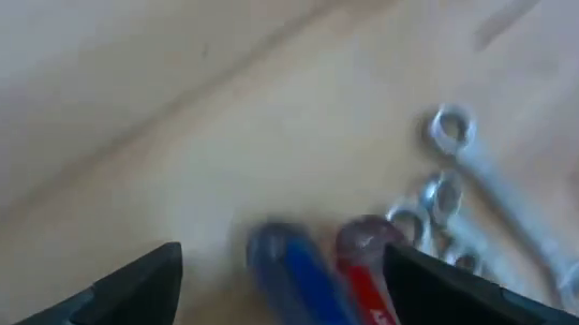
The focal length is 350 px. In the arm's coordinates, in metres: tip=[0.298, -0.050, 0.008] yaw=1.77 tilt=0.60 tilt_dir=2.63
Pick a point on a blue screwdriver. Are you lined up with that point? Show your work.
Blue screwdriver: at (306, 304)
Spot straight below the gripper: (278, 255)
Error right in the image: about 0.007 m
Error up in the image: about -0.016 m
Image right, in the arm's axes = (cos(yaw), sin(yaw)) = (cos(1.77), sin(1.77)) = (-0.198, 0.980)
Image up, in the arm's axes = (-sin(yaw), cos(yaw)) = (-0.980, -0.198)
Move = error right * image right + error up * image up = 0.007 * (-0.198, 0.980) + (-0.016) * (-0.980, -0.198) = (0.014, 0.010) m
Target = tip + move = (0.298, -0.050) + (0.014, 0.010) = (0.312, -0.040) m
Length of the move = sqrt(0.014^2 + 0.010^2) = 0.017 m
Lined up (within 0.02 m)? 0.017 < 0.02, so yes
